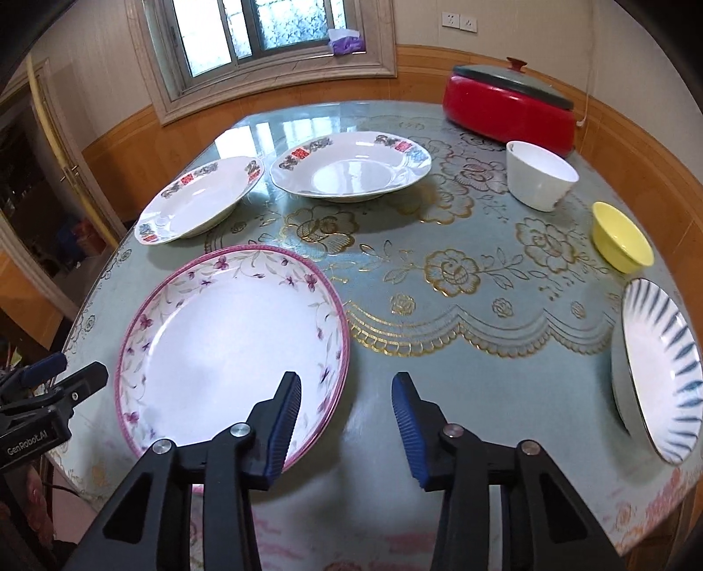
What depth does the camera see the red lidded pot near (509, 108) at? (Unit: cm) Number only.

32.6

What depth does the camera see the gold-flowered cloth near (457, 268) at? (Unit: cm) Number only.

23.1

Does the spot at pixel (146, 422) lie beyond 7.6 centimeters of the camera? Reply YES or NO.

YES

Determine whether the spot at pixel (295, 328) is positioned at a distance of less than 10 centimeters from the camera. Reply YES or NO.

NO

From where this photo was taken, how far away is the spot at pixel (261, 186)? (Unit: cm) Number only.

34.9

